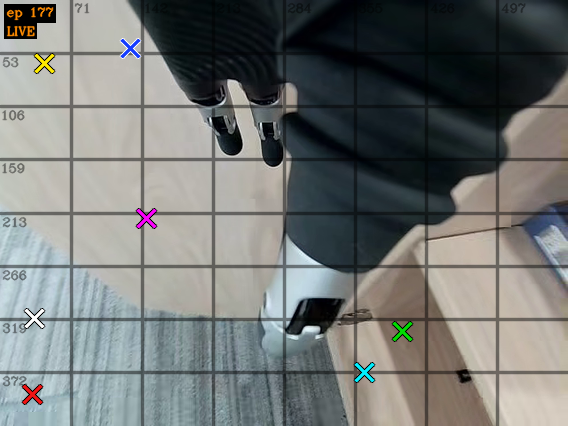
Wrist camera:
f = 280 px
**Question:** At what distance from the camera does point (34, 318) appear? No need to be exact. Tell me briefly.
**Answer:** 63 centimetres from the camera.

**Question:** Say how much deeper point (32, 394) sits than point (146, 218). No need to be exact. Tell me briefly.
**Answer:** 27 centimetres more distance.

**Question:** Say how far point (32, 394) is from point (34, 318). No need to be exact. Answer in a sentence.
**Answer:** I'd say 16 centimetres.

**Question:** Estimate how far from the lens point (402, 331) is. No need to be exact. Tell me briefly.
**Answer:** 59 centimetres.

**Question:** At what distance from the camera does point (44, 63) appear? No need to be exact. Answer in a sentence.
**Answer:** It's roughly 15 centimetres from the lens.

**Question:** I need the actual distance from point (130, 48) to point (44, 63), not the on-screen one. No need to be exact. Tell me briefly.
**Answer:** Just about 5 centimetres.

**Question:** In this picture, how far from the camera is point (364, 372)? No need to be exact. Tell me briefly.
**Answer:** About 55 centimetres.

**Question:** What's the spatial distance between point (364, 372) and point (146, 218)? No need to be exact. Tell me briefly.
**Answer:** Straight line: 50 centimetres.

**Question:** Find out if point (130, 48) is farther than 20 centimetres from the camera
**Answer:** No

